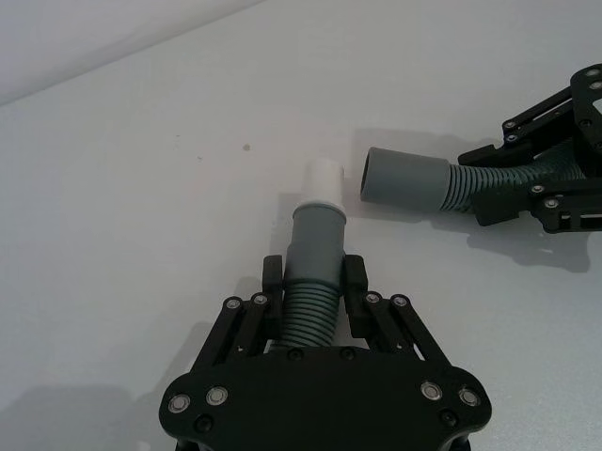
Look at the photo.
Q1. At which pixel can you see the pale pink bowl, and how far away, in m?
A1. not in the image

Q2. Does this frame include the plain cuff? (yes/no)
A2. yes

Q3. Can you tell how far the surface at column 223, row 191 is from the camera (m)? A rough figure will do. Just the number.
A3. 0.21

